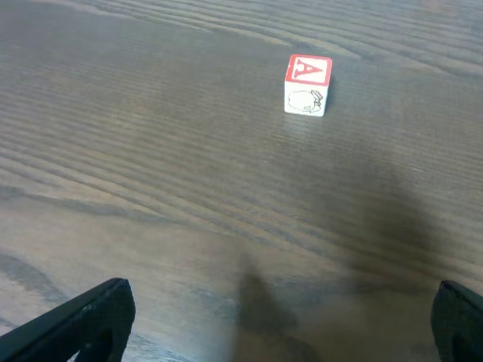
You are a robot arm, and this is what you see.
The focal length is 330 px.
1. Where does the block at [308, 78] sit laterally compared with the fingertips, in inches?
Should be 0.8 in right.
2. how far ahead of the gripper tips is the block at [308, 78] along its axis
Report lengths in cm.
Close to 16.2 cm.
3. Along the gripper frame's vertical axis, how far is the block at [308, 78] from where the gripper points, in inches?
Shift 1.5 in up.
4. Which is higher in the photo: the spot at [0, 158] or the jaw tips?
The spot at [0, 158] is higher in the photo.
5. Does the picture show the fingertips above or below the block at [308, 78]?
In the picture, the fingertips are below the block at [308, 78].
